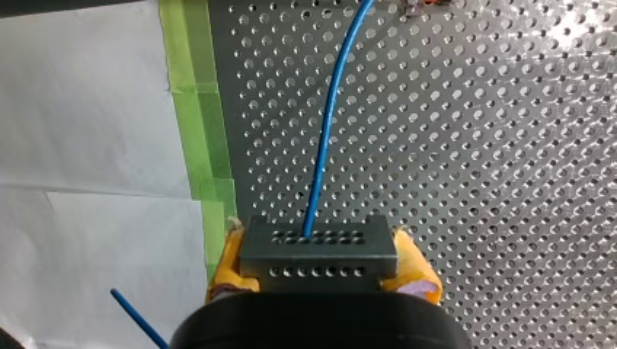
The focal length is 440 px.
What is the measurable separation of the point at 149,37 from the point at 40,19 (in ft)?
0.390

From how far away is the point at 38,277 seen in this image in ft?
1.900

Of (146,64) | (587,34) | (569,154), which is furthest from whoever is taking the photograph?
(146,64)

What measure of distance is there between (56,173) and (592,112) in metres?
0.574

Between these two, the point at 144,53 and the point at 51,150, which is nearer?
the point at 144,53

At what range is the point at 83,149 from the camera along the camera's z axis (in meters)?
0.496

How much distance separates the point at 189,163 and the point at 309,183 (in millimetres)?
132

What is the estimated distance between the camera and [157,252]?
20.83 inches

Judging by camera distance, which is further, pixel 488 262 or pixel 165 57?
pixel 488 262

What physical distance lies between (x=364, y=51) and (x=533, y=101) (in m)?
0.164

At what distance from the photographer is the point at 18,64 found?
47.1cm

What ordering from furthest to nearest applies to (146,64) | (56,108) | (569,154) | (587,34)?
(56,108)
(146,64)
(569,154)
(587,34)

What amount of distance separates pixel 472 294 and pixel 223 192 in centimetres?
29.9

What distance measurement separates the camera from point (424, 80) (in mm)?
416

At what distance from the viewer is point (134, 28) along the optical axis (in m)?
0.438

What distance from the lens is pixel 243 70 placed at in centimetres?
43.6

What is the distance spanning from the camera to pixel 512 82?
41.0 cm

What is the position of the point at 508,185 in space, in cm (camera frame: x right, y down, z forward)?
(19.8, -0.1, 44.0)

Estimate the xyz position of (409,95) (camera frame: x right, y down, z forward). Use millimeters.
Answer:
(96, -88, 423)

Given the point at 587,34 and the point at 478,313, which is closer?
the point at 587,34

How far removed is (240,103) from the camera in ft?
1.470

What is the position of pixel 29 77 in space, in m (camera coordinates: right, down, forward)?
(-0.303, -0.118, 0.474)

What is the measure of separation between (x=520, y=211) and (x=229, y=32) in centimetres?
34.1
